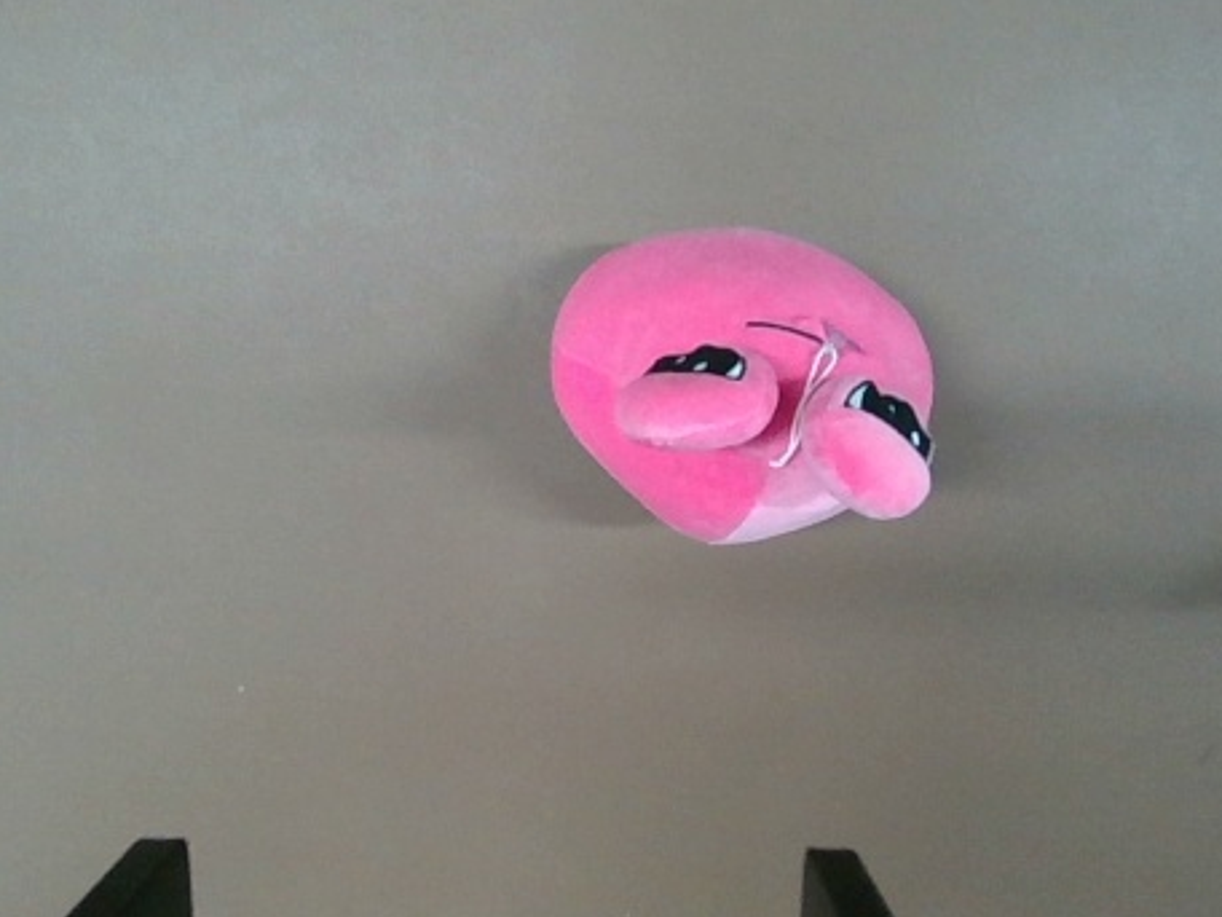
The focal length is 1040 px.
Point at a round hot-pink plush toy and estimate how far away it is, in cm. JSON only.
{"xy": [743, 376], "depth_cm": 39.2}
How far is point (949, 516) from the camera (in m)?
0.586
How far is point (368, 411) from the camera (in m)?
0.587
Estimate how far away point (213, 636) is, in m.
0.623
